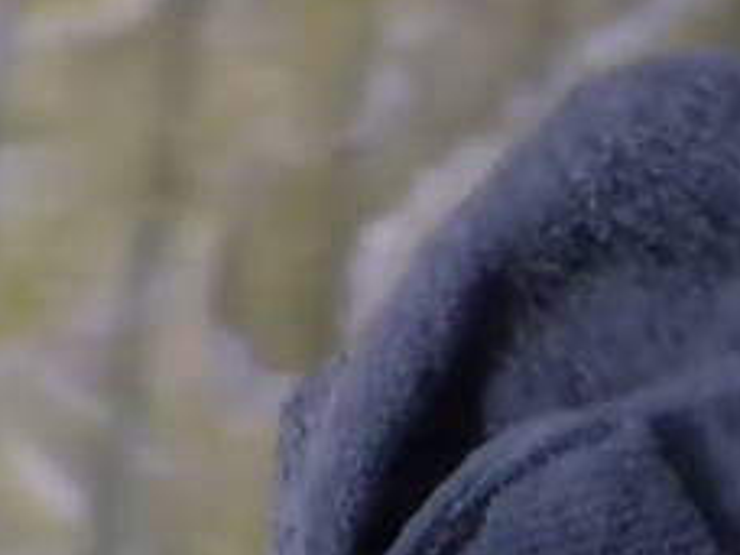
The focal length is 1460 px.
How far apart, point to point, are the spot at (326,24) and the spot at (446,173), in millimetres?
Best guess: 41 millimetres.
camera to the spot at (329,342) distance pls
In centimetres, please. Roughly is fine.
Its depth is about 31 centimetres.
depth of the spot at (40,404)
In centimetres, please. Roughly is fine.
Somewhere near 32 centimetres.
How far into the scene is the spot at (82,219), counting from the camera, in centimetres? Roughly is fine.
It's 32 centimetres away.
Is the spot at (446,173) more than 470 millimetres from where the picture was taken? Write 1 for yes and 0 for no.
0
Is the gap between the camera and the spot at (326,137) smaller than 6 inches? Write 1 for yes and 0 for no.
0
